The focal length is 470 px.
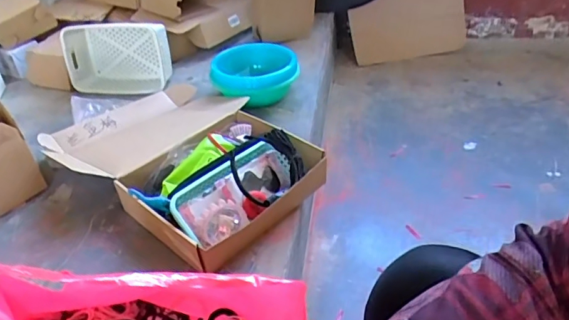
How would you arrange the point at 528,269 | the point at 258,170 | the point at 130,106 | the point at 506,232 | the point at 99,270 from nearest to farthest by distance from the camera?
the point at 528,269 → the point at 99,270 → the point at 258,170 → the point at 506,232 → the point at 130,106

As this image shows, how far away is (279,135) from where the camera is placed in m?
0.917

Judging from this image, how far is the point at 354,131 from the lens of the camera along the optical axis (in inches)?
60.93

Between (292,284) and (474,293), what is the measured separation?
0.212 m

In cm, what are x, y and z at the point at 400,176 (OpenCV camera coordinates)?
(32.0, 4.5, 130.1)

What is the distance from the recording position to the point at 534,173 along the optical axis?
4.147ft

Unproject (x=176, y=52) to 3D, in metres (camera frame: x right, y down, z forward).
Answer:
(-0.383, -0.379, 1.628)

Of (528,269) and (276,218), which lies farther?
(276,218)

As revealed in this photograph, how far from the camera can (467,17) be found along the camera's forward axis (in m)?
1.810

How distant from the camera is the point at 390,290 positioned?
44.7cm

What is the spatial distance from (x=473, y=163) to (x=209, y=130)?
0.739m

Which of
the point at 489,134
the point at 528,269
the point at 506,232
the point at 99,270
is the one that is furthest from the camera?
the point at 489,134

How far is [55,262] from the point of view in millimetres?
838

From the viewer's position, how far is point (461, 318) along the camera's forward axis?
0.324 m

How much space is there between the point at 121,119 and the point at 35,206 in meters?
0.328

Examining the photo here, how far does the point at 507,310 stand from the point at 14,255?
872 millimetres

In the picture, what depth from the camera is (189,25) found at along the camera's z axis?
5.086 feet

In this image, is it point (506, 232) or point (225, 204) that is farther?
point (506, 232)

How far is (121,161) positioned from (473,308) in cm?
95.4

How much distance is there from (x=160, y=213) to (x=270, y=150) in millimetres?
241

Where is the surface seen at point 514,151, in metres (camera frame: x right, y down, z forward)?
(0.646, -0.023, 1.326)

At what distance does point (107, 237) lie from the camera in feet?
2.966

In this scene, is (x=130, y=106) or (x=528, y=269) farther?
(x=130, y=106)
